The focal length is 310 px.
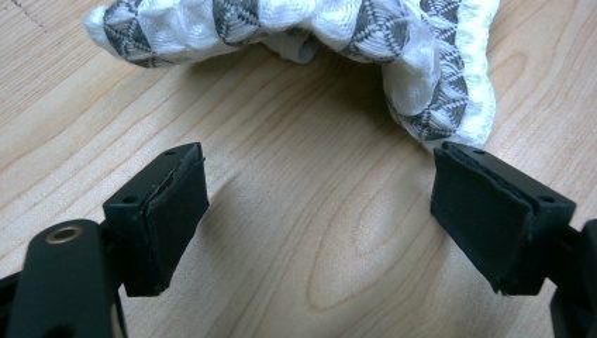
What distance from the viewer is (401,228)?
101 millimetres

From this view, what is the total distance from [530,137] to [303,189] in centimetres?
8.5

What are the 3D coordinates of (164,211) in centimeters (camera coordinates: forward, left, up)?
(7.0, 3.1, -1.0)

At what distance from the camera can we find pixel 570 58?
0.12 meters

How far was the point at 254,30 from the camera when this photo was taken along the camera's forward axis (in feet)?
0.24

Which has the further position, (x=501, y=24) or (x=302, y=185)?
(x=501, y=24)

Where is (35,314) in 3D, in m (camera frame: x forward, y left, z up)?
(0.046, 0.040, -0.022)

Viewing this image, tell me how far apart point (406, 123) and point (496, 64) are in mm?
63

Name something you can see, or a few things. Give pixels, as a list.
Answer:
- cloth (296, 33)

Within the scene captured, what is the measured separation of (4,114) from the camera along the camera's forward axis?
12.0cm

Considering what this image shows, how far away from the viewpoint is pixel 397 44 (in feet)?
0.24

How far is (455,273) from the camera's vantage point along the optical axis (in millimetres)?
96

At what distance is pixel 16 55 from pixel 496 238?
188mm

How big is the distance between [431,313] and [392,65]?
74mm

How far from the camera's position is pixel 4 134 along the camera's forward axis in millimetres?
117

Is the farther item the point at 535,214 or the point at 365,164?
the point at 365,164

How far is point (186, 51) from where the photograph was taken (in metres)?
0.09

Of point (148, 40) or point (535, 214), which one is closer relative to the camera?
point (535, 214)
